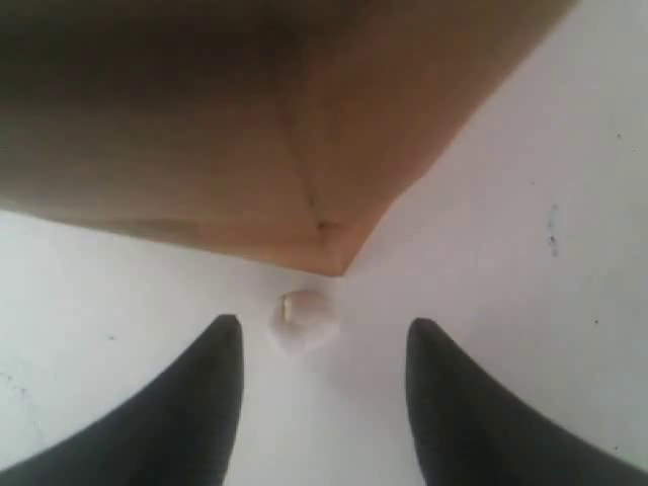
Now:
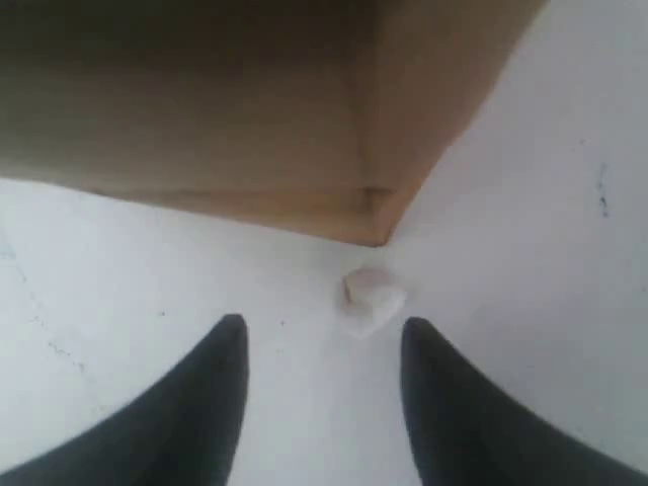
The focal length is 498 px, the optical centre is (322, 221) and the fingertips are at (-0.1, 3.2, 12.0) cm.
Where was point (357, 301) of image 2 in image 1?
[290, 321]
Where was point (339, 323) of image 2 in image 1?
[273, 345]
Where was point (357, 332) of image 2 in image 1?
[287, 354]
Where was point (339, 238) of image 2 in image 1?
[292, 267]
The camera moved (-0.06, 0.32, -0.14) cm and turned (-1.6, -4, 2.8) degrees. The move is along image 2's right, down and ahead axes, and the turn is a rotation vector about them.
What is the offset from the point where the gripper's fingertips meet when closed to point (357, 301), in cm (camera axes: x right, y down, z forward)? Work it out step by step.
Same point in image 1: (290, 321)
Lens distortion: too large to triangulate
Estimated depth ≈ 15.6 cm
Right of the camera = (x - centre x) × depth / focal length = (357 - 322) × 15.6 / 498 = 1.1 cm
Down from the camera = (y - centre y) × depth / focal length = (301 - 221) × 15.6 / 498 = 2.5 cm
Offset = (right, down, depth) - fingertips = (1.1, 2.5, 15.6) - (-0.1, 3.2, 12.0) = (1.2, -0.7, 3.6) cm
Is that point where the fingertips would close? no
